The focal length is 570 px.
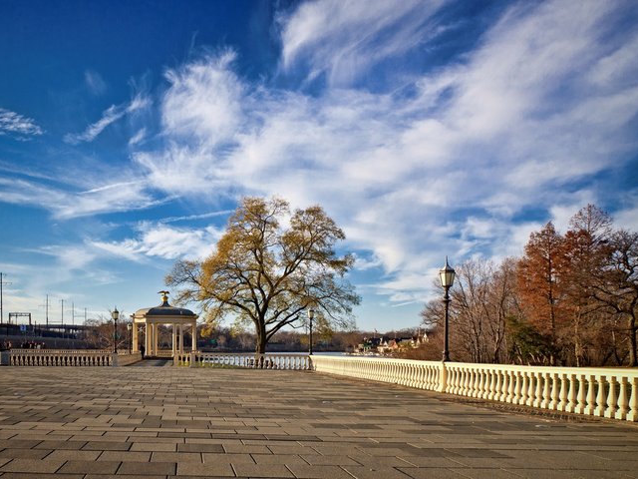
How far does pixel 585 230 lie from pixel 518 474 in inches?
1890

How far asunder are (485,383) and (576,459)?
24.3 feet

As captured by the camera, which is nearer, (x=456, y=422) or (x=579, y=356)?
(x=456, y=422)

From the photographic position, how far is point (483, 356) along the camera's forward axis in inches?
2485

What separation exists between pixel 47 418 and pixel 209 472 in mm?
4852

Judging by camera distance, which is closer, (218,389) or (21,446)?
(21,446)

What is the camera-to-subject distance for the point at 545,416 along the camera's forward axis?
1020 centimetres

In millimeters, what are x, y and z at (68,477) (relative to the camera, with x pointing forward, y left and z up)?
(4872, 2172, -2060)

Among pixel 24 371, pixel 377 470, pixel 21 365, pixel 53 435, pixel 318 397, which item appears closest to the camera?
pixel 377 470

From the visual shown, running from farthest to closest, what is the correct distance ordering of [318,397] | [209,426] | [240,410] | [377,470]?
[318,397] > [240,410] > [209,426] > [377,470]

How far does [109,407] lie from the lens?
10.7m

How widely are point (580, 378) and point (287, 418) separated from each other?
531 cm

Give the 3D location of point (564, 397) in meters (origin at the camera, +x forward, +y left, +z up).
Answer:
(10.82, -4.64, -2.99)

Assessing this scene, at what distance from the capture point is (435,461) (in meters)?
6.08

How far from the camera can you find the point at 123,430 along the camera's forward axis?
25.4ft

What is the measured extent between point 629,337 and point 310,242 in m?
22.9

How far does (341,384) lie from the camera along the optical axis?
19737mm

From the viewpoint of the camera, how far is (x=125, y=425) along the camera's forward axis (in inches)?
325

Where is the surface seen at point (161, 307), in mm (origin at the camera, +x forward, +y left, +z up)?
(43832, 12202, -5308)

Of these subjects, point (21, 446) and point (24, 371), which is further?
point (24, 371)

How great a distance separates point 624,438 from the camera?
25.3 ft

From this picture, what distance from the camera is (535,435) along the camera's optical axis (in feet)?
26.4

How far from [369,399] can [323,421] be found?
14.9 ft
